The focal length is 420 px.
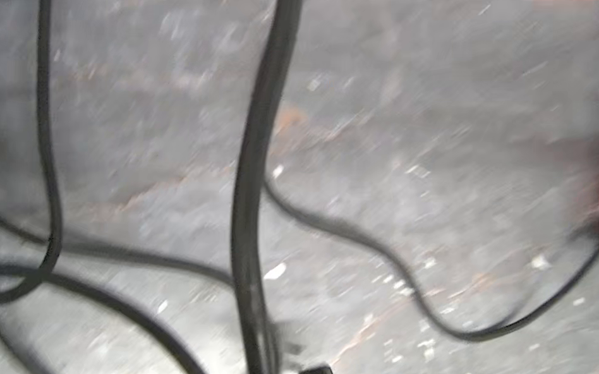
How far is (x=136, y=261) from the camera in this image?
20.8 cm

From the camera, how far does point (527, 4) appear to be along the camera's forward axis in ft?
1.10

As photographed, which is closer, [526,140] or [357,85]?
[357,85]

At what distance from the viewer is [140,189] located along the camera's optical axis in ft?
0.69

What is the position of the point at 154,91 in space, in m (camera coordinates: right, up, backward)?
(-0.075, 0.046, -0.211)

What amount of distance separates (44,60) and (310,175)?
0.15 metres

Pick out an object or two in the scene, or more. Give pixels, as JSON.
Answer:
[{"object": "black cord", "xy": [270, 60]}]

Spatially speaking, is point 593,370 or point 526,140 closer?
point 526,140

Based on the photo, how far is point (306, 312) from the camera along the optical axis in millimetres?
253

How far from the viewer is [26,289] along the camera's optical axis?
18.6cm

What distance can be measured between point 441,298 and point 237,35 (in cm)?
21.1

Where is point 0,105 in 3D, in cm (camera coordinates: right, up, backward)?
(-13.5, 3.5, -18.1)

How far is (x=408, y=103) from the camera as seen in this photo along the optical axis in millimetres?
286

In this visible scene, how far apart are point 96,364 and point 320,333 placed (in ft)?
0.41

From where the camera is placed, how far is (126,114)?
206 mm

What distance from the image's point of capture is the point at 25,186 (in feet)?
0.61

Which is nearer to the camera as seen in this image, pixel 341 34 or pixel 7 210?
pixel 7 210

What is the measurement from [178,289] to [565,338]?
0.32 metres
